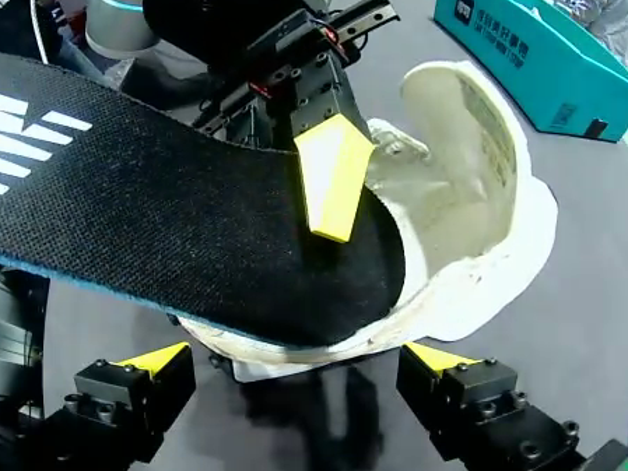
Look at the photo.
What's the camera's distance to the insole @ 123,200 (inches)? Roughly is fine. The camera is separated from the insole @ 123,200 by 2 inches.
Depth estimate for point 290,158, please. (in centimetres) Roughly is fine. Point 290,158 has a depth from the camera of 10 centimetres.
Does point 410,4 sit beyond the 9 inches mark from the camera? Yes
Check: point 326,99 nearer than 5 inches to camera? Yes
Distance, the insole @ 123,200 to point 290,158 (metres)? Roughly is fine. Measured in 3D, the distance from the insole @ 123,200 to point 290,158 is 0.06 metres.
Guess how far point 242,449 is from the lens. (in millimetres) Looking through the camera, point 242,449 is about 158 millimetres away.
